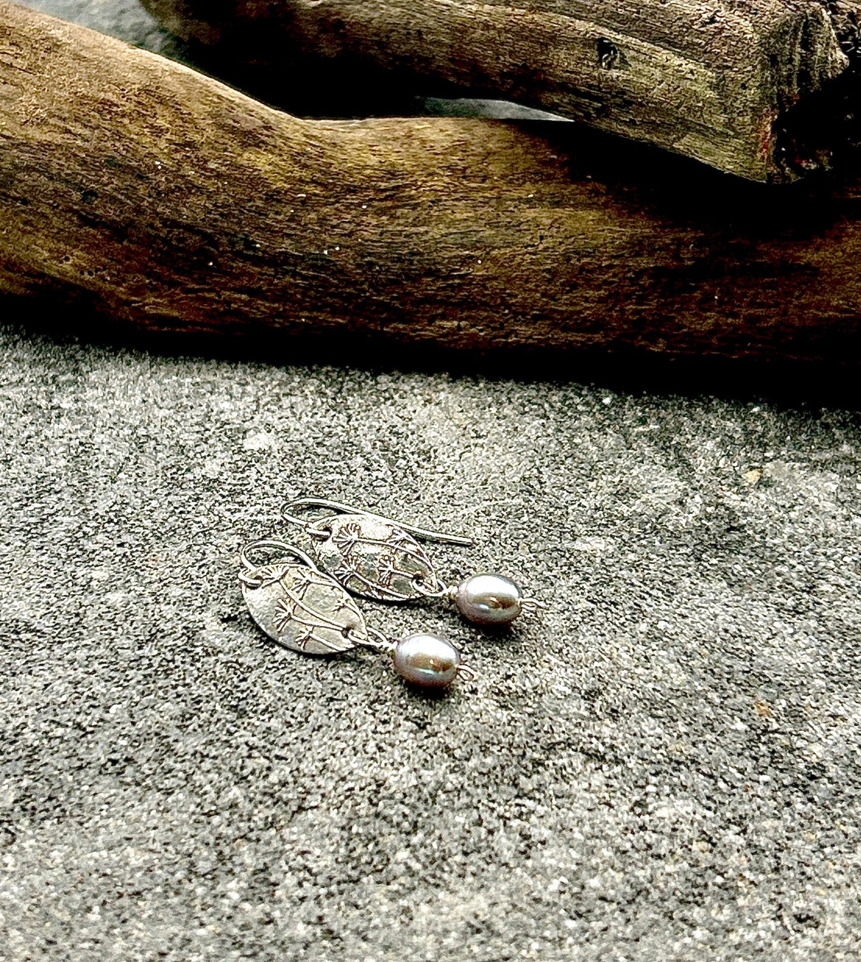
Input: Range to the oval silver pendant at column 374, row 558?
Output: 7.4 inches.
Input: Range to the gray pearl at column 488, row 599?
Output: 7.1 inches.
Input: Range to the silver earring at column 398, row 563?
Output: 7.4 inches.
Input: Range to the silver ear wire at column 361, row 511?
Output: 7.7 inches.
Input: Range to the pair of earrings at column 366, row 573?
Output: 7.4 inches.
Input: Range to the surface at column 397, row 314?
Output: 8.4 inches.
